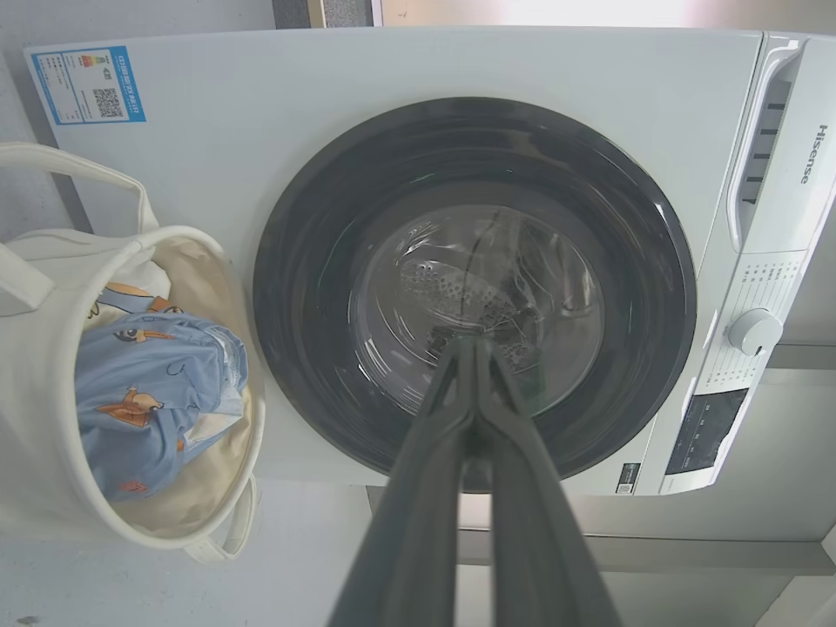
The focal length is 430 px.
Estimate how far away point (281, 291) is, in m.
0.465
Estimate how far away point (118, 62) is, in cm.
40.1
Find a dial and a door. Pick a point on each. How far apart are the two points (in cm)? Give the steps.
Dial: pixel (754, 331), depth ~ 49.0 cm
Door: pixel (623, 218), depth ~ 42.5 cm
Gap in the image plane ~ 21.0 cm
Depth gap = 49.0 - 42.5 = 6.5 cm
Straight-line distance = sqrt(gap in the image plane**2 + depth gap**2) = sqrt(21.0**2 + 6.5**2) = 22.0 cm
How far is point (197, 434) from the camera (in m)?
0.427
